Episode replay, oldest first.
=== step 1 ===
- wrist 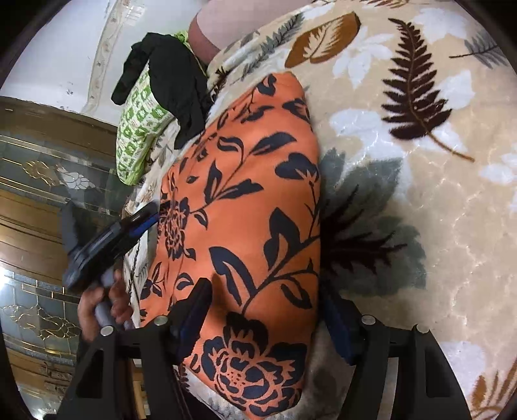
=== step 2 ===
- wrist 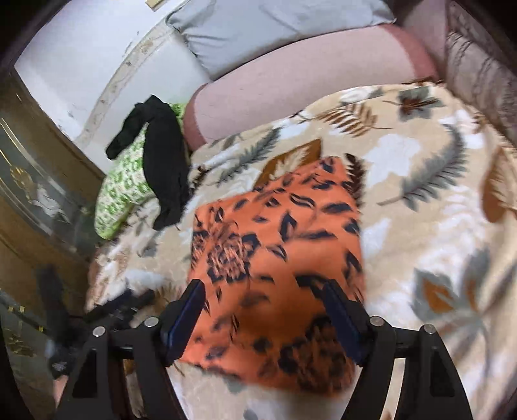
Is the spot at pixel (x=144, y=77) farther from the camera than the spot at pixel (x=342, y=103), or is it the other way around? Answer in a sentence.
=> The spot at pixel (x=144, y=77) is more distant.
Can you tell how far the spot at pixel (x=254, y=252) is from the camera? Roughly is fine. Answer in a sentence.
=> It's about 22cm away.
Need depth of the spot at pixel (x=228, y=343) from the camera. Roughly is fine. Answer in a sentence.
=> The depth is 18cm.
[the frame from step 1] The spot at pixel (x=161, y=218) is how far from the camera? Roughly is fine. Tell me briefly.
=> Somewhere near 24cm.
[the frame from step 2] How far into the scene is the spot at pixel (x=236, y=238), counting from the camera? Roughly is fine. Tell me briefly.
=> Somewhere near 25cm.
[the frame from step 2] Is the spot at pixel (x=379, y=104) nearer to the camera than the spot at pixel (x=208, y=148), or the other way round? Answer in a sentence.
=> The spot at pixel (x=379, y=104) is in front.
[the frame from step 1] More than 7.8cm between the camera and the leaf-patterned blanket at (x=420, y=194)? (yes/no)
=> Yes
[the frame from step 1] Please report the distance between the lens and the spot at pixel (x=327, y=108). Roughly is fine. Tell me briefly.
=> 16cm or so.
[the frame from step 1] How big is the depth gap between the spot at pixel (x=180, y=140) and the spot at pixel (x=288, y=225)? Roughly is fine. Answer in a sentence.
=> My estimate is 30cm.
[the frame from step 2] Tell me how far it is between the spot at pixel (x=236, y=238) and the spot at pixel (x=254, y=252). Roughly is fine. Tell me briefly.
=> Somewhere around 4cm.
